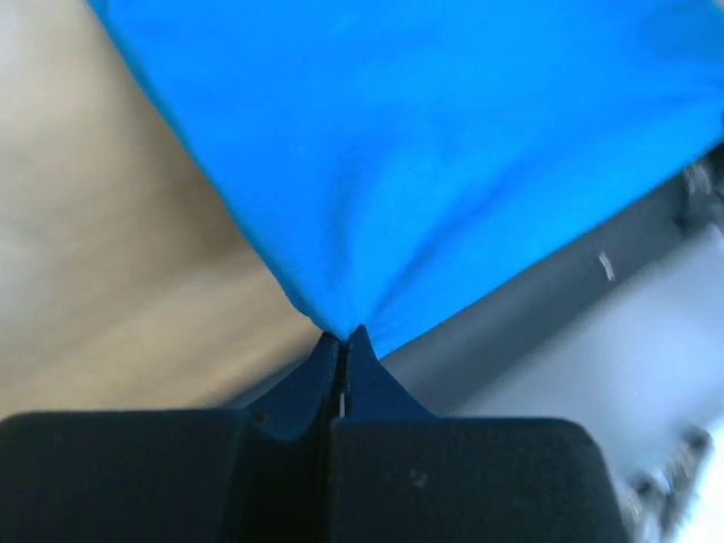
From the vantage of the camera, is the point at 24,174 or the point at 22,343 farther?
the point at 22,343

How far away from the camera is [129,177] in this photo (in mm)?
160

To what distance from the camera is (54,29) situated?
0.133 m

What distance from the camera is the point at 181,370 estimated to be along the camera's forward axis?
0.205m

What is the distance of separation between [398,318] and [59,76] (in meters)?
0.135

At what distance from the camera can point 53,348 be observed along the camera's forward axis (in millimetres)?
173

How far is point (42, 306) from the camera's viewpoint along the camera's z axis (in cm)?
16.5

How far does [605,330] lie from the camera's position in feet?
1.255

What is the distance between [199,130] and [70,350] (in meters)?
0.103

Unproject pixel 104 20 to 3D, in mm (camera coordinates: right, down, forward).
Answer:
(-80, -79, 135)

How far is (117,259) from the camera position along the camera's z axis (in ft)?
0.558

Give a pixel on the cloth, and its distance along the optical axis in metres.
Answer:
[430,170], 0.198 metres

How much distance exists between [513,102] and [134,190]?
0.172 m

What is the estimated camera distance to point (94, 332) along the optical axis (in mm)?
178

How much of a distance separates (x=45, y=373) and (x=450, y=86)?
20.8 centimetres

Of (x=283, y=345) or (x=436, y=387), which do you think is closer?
(x=283, y=345)

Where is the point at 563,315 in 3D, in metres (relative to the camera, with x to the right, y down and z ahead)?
(0.151, 0.029, 0.335)

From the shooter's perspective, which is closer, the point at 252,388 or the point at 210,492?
the point at 210,492
